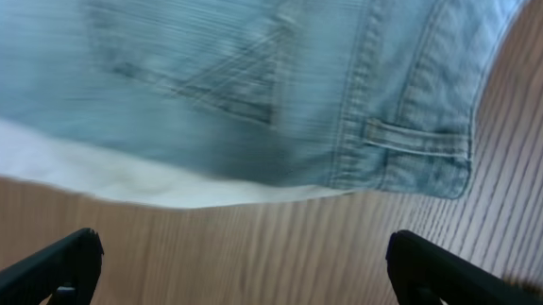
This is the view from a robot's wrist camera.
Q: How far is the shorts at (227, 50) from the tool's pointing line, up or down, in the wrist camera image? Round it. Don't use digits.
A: up four centimetres
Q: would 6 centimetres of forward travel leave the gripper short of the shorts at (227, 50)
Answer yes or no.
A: yes
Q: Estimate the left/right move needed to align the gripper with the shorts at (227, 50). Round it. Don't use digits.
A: left one centimetre
